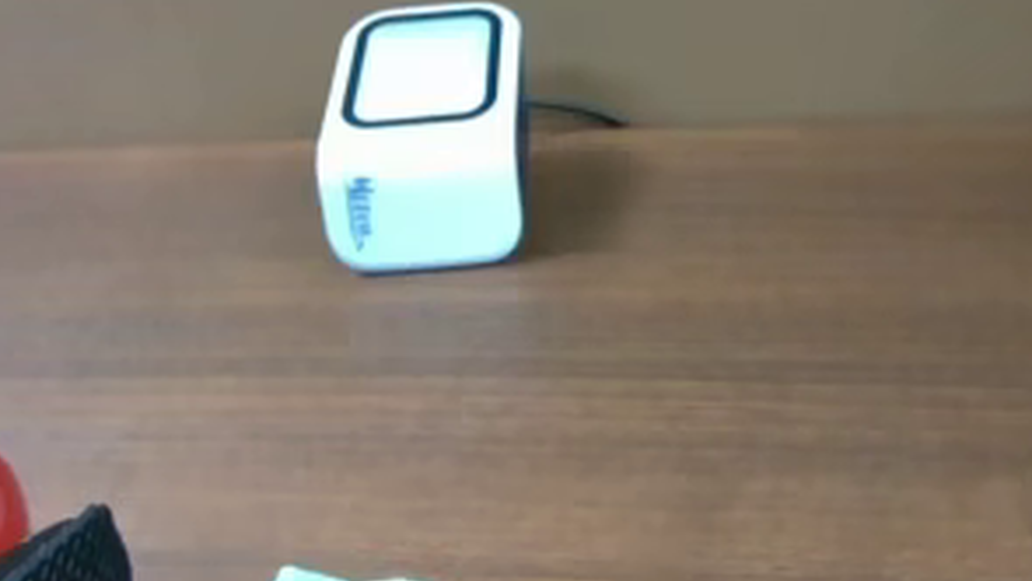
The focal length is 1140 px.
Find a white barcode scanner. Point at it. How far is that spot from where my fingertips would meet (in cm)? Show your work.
Where the fingertips would meet: pixel (672, 577), depth ≈ 9.5 cm
White barcode scanner: pixel (418, 162), depth ≈ 49.9 cm
Forward = object depth − fingertip depth = 49.9 − 9.5 = 40.4 cm
Right of the fingertips ≈ -11.3 cm
Down from the fingertips ≈ -3.4 cm
Distance = √(forward² + right² + down²) = √(40.4² + (-11.3)² + (-3.4)²) = 42.1 cm
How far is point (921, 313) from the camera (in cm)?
45.8
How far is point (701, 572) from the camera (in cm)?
34.3
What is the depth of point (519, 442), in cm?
40.5
